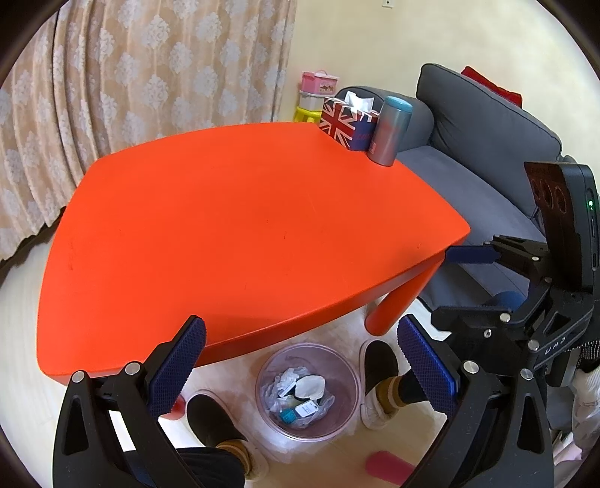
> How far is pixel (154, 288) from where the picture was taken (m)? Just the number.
0.202
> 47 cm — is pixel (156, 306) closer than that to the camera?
yes
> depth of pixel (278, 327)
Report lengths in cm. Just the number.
20.6
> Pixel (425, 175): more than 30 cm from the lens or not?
yes
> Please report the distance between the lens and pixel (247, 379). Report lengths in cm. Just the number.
56.4
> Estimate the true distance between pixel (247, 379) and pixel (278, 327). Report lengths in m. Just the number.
0.473
